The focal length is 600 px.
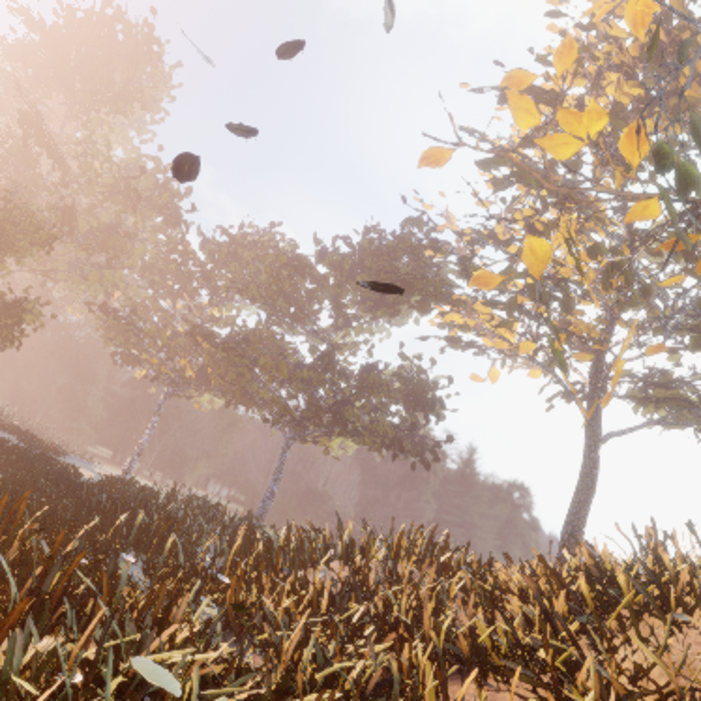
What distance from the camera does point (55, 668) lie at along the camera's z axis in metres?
6.26

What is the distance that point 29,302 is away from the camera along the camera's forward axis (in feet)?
74.6

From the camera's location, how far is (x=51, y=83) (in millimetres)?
33995

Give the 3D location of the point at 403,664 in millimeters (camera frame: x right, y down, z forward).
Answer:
(667, 4352, 9500)

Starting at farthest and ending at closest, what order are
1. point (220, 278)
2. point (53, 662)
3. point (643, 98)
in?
point (220, 278) > point (643, 98) > point (53, 662)

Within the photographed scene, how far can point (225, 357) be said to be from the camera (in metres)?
33.8

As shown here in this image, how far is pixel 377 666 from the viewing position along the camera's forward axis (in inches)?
344

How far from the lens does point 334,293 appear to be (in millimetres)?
34026

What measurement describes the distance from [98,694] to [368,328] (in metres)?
29.4

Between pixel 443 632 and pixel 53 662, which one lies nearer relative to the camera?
pixel 53 662

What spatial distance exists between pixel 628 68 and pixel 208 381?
101 feet

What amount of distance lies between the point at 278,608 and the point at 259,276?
37.1m

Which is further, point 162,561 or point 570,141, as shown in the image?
point 162,561

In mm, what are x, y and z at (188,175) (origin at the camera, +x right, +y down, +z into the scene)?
(-1538, -1672, 5332)

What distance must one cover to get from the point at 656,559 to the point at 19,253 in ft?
73.5

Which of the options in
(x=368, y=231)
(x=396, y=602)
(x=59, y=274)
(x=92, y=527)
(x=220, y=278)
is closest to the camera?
(x=396, y=602)

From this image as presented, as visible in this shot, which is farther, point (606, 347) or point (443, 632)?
point (606, 347)

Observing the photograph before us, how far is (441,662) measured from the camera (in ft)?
32.4

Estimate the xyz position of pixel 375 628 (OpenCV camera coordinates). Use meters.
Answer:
(0.31, 4.35, 10.58)

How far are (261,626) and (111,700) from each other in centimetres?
464

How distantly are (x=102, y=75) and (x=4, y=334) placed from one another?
22.0 meters

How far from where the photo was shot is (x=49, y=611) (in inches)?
283

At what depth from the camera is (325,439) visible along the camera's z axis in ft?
133
